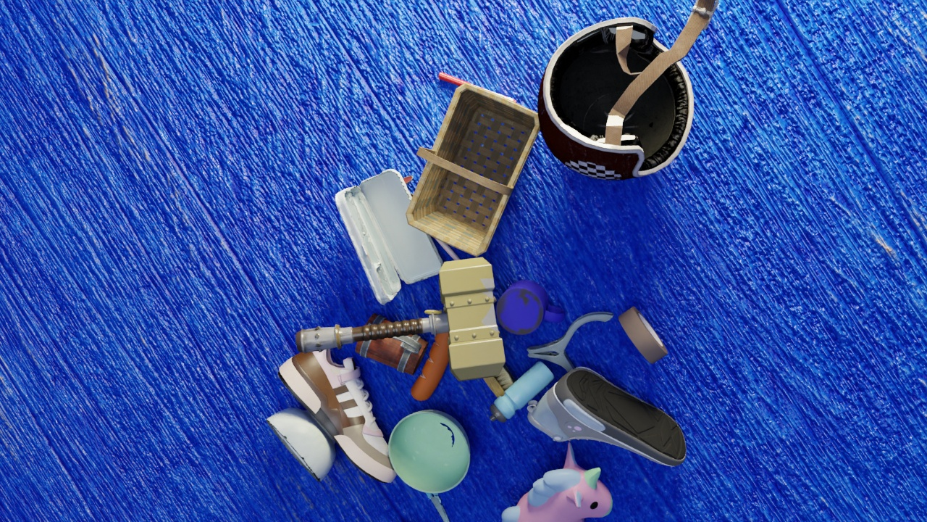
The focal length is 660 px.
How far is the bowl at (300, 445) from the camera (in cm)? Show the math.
Endpoints: (276, 412), (329, 472)
Physical span ≈ 14.8 cm
Span in pixels = √((329 - 276)² + (472 - 412)²) = 80 px
Distance from the camera = focal length × physical span / span in pixels = 660 × 14.8 / 80 = 122.1 cm
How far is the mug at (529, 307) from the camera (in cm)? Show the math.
Endpoints: (495, 311), (563, 311)
Physical span ≈ 11.6 cm
Span in pixels = 563 - 495 = 68 px
Distance from the camera = focal length × physical span / span in pixels = 660 × 11.6 / 68 = 112.6 cm
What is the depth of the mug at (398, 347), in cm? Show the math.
Endpoints: (367, 323), (425, 351)
Physical span ≈ 11.5 cm
Span in pixels = √((425 - 367)² + (351 - 323)²) = 64 px
Distance from the camera = focal length × physical span / span in pixels = 660 × 11.5 / 64 = 118.6 cm
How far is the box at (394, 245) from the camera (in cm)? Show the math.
Endpoints: (364, 180), (411, 283)
Physical span ≈ 19.4 cm
Span in pixels = √((411 - 364)² + (283 - 180)²) = 113 px
Distance from the camera = focal length × physical span / span in pixels = 660 × 19.4 / 113 = 113.3 cm
